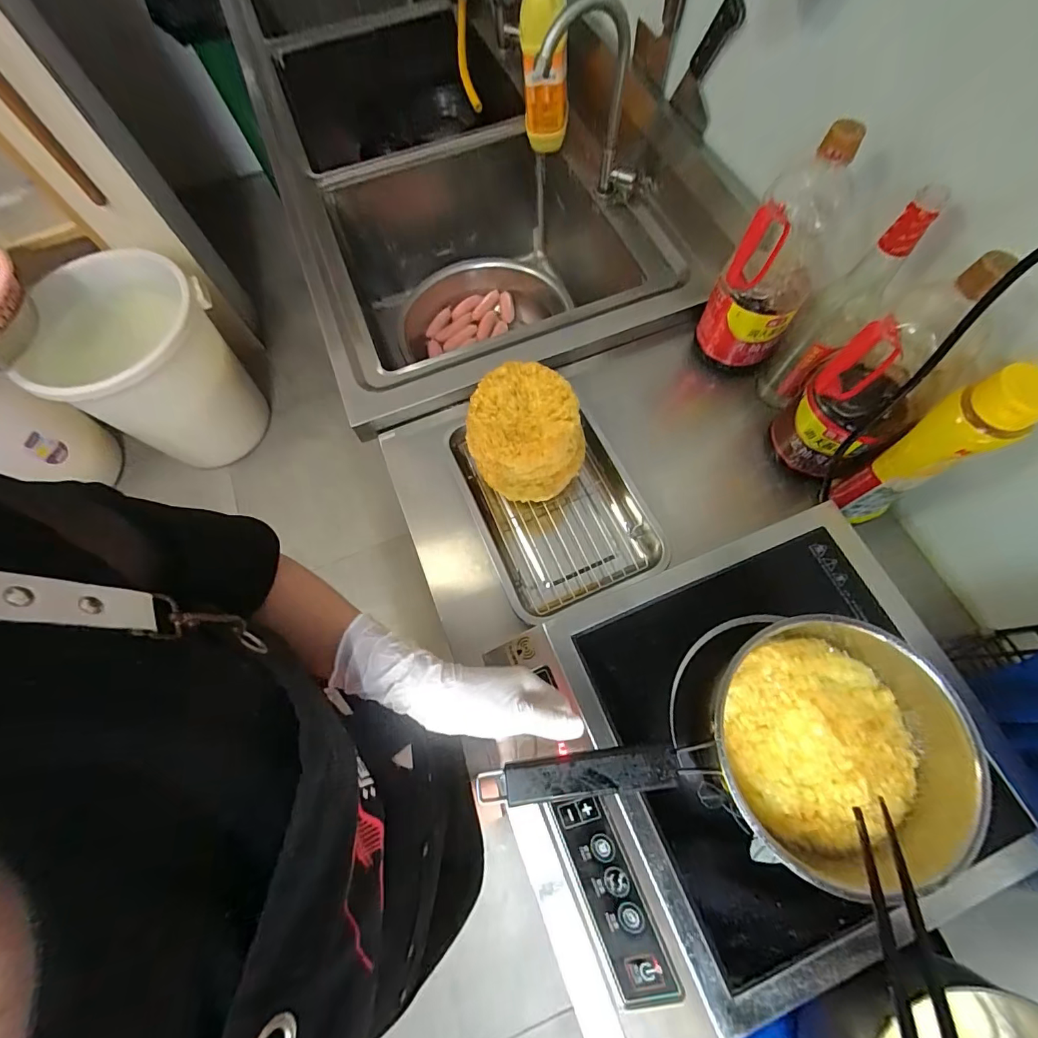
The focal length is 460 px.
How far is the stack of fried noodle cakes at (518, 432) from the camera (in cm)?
58.6
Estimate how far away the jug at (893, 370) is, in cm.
51.0
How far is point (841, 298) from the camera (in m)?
0.527
